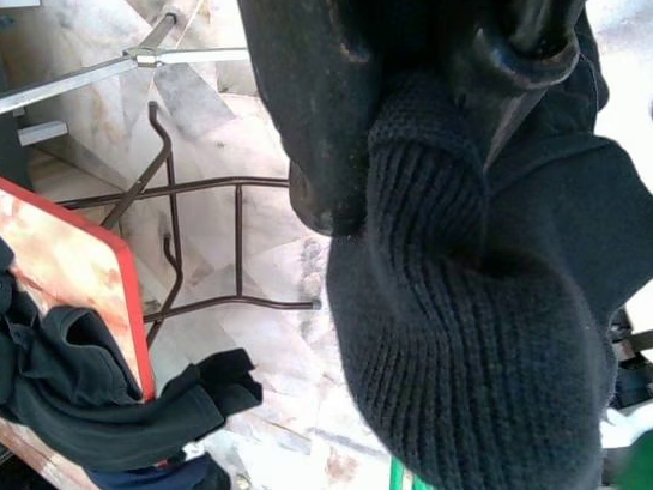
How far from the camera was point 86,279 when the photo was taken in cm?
57.6

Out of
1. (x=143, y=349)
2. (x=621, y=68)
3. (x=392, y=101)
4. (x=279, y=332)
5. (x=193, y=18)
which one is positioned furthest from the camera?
(x=279, y=332)

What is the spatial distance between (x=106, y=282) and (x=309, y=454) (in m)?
1.416

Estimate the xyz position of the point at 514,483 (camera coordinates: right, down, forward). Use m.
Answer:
(0.024, 0.030, 0.058)

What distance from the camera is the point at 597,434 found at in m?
0.064

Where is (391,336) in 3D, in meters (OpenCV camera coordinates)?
(0.009, 0.012, 0.062)

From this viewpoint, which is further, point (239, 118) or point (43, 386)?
point (239, 118)

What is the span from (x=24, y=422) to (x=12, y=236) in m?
0.284

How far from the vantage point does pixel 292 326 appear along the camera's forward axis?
1458 millimetres

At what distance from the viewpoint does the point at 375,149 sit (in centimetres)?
6.0

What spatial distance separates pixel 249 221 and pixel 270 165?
0.199m

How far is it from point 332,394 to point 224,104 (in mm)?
926

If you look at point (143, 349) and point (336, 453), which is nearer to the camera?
point (143, 349)

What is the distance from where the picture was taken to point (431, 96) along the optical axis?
0.060m

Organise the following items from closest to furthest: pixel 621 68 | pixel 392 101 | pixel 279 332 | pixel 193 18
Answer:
pixel 392 101 < pixel 621 68 < pixel 193 18 < pixel 279 332

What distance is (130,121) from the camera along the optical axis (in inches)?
55.35

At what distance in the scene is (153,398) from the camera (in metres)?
0.689

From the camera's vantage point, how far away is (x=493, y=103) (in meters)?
0.062

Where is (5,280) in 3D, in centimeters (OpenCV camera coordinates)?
(-43.5, 4.9, 66.0)

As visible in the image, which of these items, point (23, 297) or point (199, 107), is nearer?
point (23, 297)

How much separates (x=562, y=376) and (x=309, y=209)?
0.044 meters

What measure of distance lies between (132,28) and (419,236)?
1.402m

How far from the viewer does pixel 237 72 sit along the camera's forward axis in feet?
3.674
